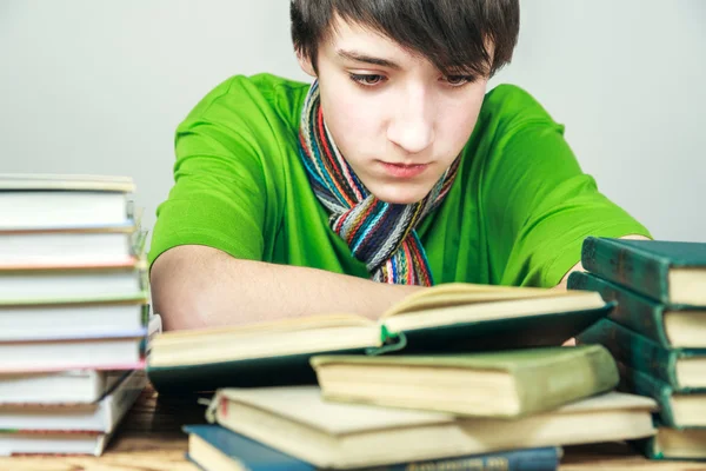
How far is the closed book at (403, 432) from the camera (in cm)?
60.8
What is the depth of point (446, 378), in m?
0.608
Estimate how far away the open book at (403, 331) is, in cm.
63.6
